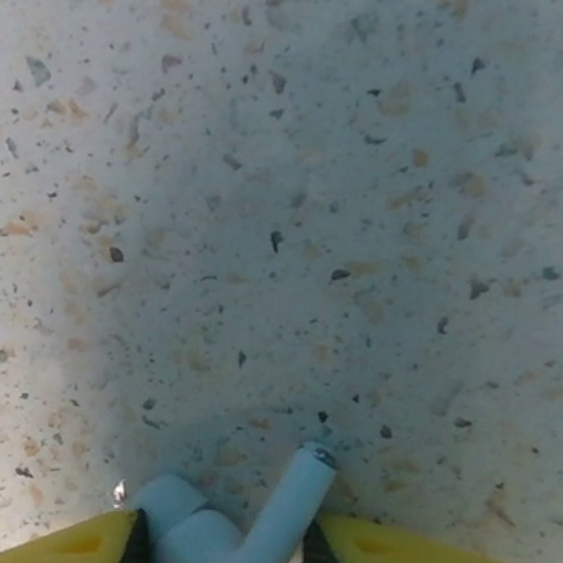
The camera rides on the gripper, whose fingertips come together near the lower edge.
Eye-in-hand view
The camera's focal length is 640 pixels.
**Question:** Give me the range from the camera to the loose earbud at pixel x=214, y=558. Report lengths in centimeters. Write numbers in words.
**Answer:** Nine centimetres.

